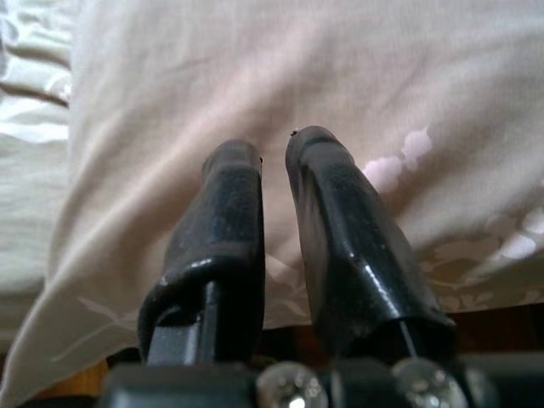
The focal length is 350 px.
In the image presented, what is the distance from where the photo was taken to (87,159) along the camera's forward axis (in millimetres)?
158

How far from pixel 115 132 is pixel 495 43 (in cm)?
16.6

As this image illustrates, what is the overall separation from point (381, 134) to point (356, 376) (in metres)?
0.117

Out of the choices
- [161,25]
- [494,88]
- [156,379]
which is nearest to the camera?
[156,379]

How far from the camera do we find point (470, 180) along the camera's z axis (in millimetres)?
154

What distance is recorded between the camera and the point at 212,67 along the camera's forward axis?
6.25 inches

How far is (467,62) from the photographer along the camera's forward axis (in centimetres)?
13.5

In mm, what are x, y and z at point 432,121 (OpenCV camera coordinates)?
(63, -32, 133)

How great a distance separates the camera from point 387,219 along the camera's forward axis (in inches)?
2.49

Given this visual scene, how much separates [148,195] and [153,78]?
55 mm

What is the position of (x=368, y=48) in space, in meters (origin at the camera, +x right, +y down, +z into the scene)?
(0.040, -0.064, 0.140)

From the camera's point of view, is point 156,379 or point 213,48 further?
point 213,48

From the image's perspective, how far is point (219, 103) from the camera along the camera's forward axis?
0.154 metres

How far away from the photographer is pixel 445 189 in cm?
15.5

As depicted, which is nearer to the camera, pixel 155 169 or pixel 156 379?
pixel 156 379

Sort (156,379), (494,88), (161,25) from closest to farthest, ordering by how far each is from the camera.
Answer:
(156,379)
(494,88)
(161,25)

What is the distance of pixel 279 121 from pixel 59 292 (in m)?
0.136

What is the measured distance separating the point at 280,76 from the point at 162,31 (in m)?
0.066

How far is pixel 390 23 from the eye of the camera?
0.140 metres

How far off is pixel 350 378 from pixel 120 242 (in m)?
0.133

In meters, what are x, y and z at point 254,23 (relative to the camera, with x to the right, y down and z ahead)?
(-0.008, -0.077, 0.144)

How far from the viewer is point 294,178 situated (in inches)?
3.70

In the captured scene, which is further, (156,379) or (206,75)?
(206,75)
